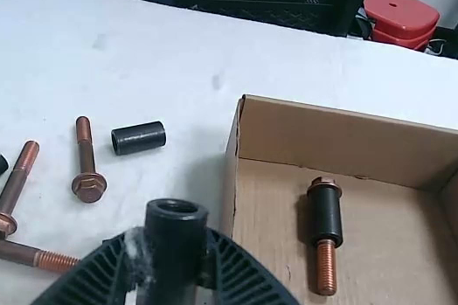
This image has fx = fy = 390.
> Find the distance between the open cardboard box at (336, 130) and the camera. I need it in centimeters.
25.3 cm
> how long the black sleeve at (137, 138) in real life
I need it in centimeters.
3.7 cm
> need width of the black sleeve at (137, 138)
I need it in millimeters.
18 mm
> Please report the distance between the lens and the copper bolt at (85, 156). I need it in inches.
10.0 in
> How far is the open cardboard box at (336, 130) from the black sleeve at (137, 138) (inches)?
5.1 in
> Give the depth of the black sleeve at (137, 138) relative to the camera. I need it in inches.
10.4 in
